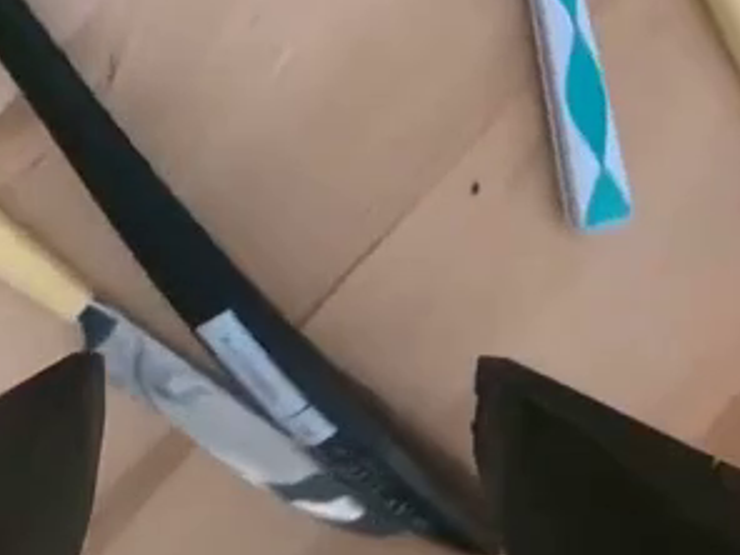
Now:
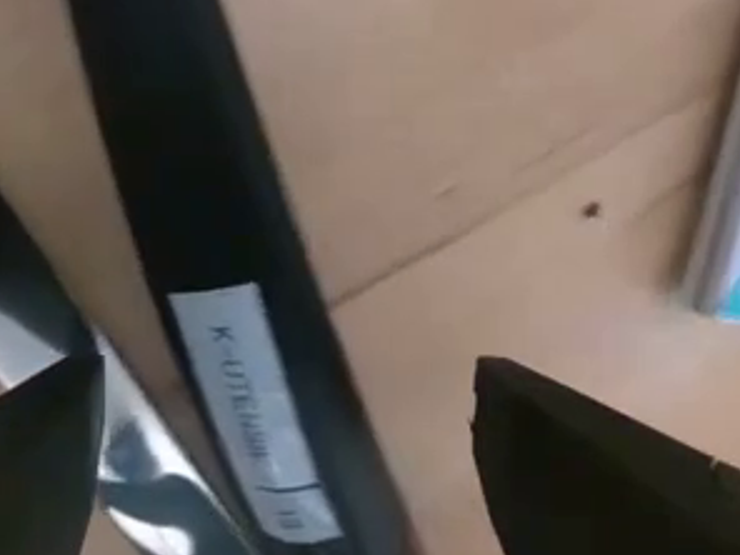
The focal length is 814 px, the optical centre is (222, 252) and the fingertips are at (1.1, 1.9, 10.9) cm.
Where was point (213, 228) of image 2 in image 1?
[203, 287]
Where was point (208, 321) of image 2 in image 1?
[218, 336]
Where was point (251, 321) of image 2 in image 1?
[237, 330]
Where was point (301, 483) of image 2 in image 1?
[300, 407]
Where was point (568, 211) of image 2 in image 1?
[460, 192]
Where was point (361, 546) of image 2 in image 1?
[352, 434]
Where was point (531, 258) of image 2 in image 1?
[445, 230]
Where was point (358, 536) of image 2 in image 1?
[346, 428]
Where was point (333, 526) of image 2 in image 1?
[330, 426]
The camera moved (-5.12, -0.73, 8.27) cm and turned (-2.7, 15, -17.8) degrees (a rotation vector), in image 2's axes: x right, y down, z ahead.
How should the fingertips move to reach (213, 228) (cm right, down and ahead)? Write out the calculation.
Same point in image 1: (203, 287)
Lens distortion: small
Without the rotation = (203, 287) rotated by (2.7, -15, 17.8) degrees = (-17, 208)
Parallax in x = -17 - 213 = -230 px
Pixels from centre = -17 - 222 = -239 px
Depth = (focal length × move right - pixels from centre × move ahead) / parallax = (814 × (-5.12) - (-239) × 8.27) / (-230) = (-4167.68 - (-1976.53)) / (-230) = -2191.15 / (-230) = 9.5 cm
Right of the camera = (x - centre x) × depth / focal length = (213 - 222) × 9.5 / 814 = -0.1 cm
Down from the camera = (y - centre y) × depth / focal length = (228 - 252) × 9.5 / 814 = -0.3 cm
Offset = (right, down, depth) - fingertips = (-0.1, -0.3, 9.5) - (1.1, 1.9, 10.9) = (-1.2, -2.2, -1.4) cm
Between the fingers? no
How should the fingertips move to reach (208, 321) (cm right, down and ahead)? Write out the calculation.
Same point in image 1: (218, 336)
Lens distortion: small
Without the rotation = (218, 336) rotated by (2.7, -15, 17.8) degrees = (-17, 261)
Parallax in x = -17 - 208 = -225 px
Pixels from centre = -17 - 222 = -239 px
Depth = (focal length × move right - pixels from centre × move ahead) / parallax = (814 × (-5.12) - (-239) × 8.27) / (-225) = (-4167.68 - (-1976.53)) / (-225) = -2191.15 / (-225) = 9.7 cm
Right of the camera = (x - centre x) × depth / focal length = (208 - 222) × 9.7 / 814 = -0.2 cm
Down from the camera = (y - centre y) × depth / focal length = (321 - 252) × 9.7 / 814 = 0.8 cm
Offset = (right, down, depth) - fingertips = (-0.2, 0.8, 9.7) - (1.1, 1.9, 10.9) = (-1.3, -1.1, -1.2) cm
Between the fingers? maybe
